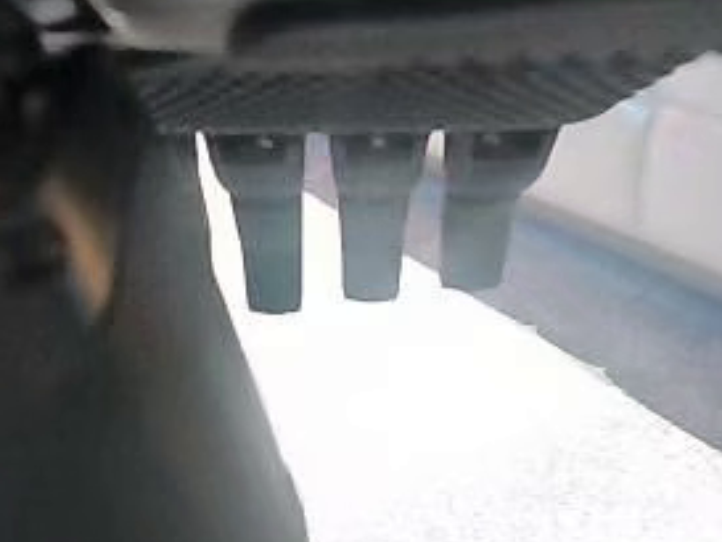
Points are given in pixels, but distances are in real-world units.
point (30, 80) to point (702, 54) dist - 5 cm
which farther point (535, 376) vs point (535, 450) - point (535, 376)
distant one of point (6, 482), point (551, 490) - point (551, 490)
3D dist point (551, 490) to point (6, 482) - 66 cm
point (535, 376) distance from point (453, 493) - 20 cm
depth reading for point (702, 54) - 7 cm
